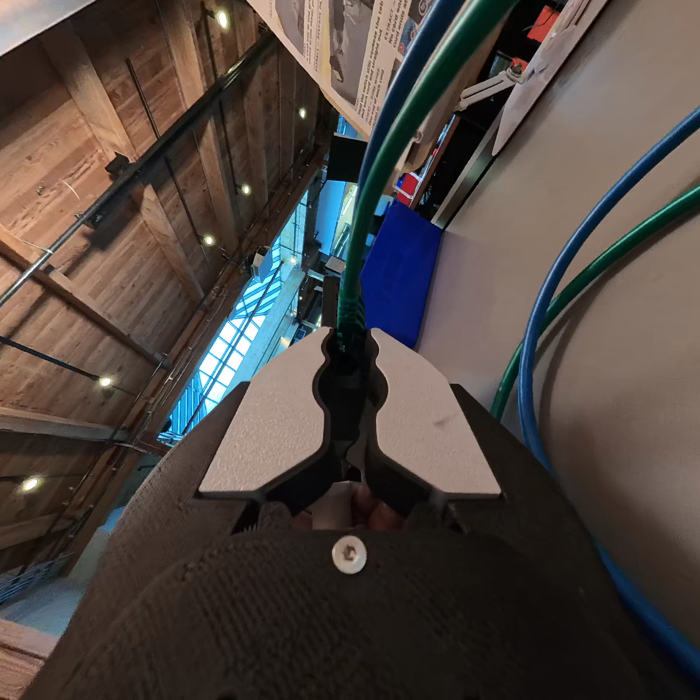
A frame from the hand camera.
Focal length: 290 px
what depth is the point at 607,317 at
Approximately 12.2 cm

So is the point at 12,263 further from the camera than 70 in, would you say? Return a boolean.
True

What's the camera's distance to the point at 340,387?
Approximately 13.6 cm

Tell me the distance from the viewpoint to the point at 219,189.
Approximately 435.9 cm

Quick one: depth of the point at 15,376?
Approximately 281.1 cm

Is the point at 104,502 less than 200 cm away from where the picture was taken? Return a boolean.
False

